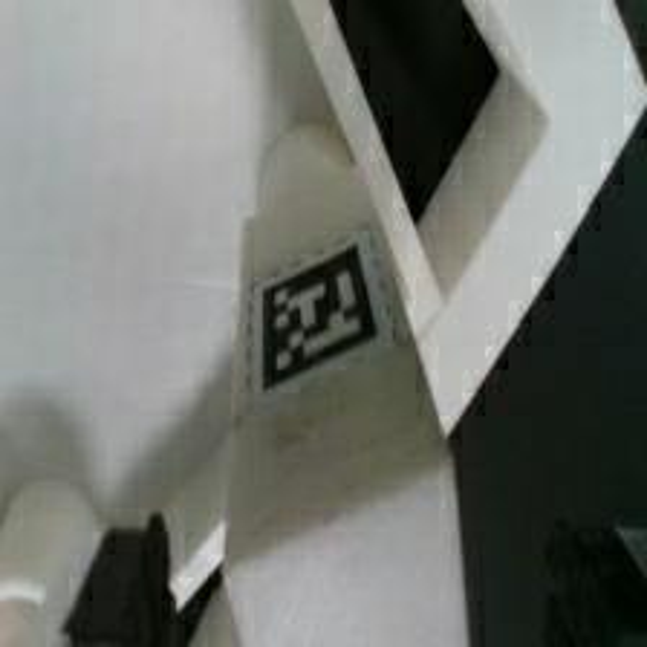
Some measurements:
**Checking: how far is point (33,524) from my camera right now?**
Roughly 15.1 cm.

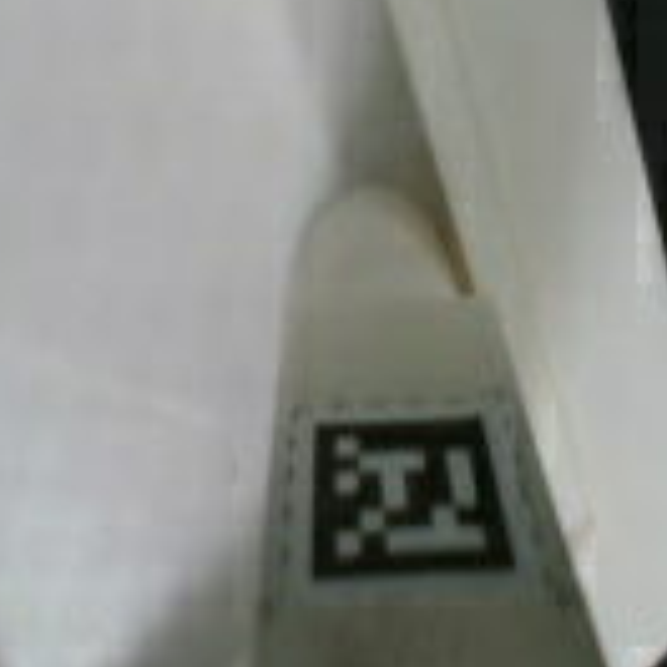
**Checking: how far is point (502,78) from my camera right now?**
Roughly 11.5 cm.

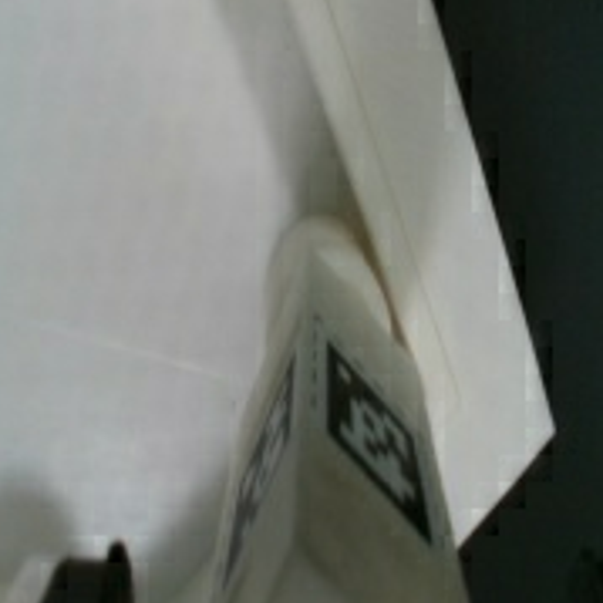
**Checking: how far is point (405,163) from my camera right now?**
Roughly 12.8 cm.

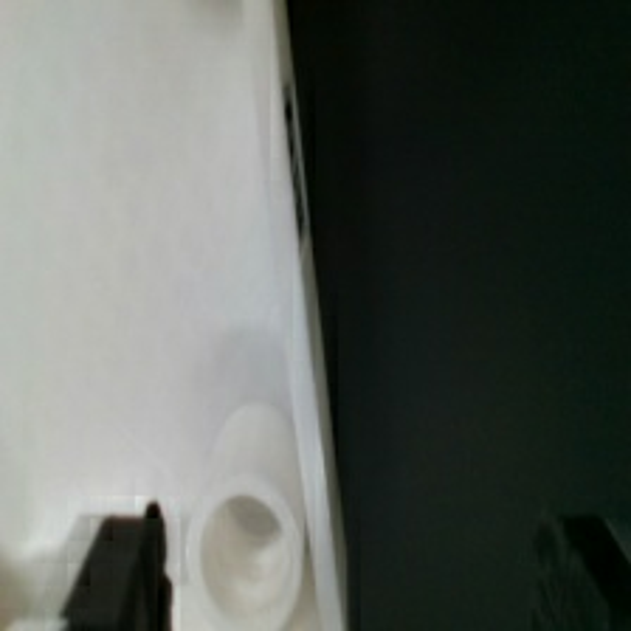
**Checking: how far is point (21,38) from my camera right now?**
Roughly 12.4 cm.

